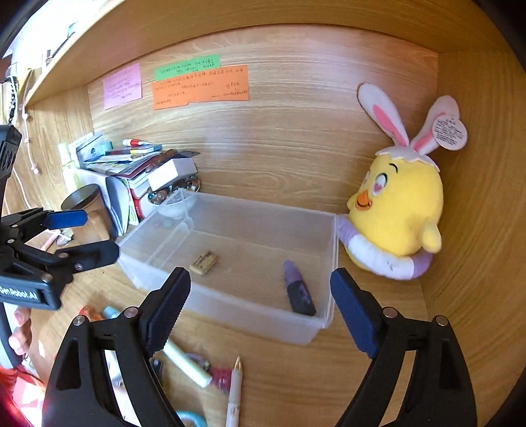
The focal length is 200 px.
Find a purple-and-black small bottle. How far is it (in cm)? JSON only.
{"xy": [297, 289], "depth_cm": 23.0}
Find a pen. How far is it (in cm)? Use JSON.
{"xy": [234, 387], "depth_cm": 14.9}
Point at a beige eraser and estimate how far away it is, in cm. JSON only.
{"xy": [204, 261], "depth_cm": 28.6}
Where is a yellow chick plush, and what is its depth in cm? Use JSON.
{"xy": [398, 210], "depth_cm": 19.0}
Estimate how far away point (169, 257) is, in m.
0.307
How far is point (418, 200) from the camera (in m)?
0.174
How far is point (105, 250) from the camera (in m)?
0.116
